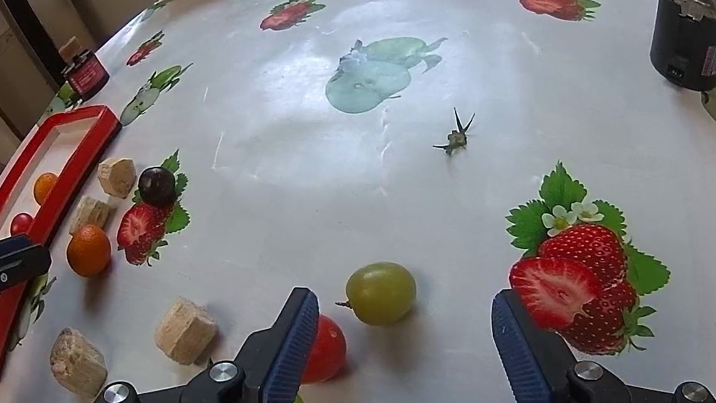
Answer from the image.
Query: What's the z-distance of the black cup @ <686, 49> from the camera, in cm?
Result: Approximately 18.3 centimeters
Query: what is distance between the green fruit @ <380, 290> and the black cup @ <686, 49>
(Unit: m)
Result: Approximately 0.232 meters
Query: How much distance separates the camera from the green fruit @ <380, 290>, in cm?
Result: Approximately 14.4 centimeters
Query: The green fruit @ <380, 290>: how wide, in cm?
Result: Approximately 2.6 centimeters
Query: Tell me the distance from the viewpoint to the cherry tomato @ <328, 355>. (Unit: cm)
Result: Approximately 13.4 centimeters
